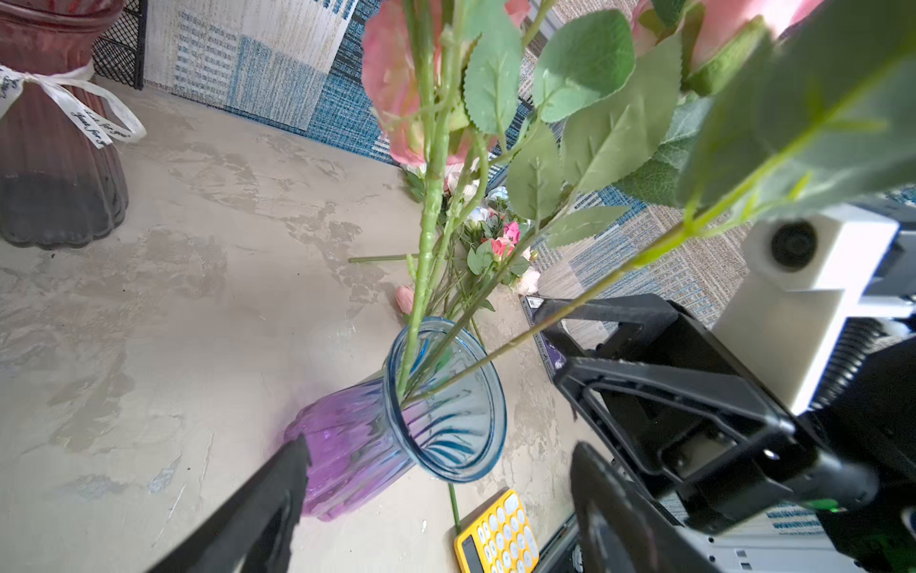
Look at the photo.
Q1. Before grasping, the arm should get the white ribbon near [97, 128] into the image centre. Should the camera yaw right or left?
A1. Left

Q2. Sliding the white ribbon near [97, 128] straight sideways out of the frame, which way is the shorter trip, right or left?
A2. Left

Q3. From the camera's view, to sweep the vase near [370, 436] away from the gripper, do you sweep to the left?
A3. Yes

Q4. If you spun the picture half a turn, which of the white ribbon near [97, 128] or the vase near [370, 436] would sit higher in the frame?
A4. The vase

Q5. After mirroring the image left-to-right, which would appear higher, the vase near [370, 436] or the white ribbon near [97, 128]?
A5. The white ribbon

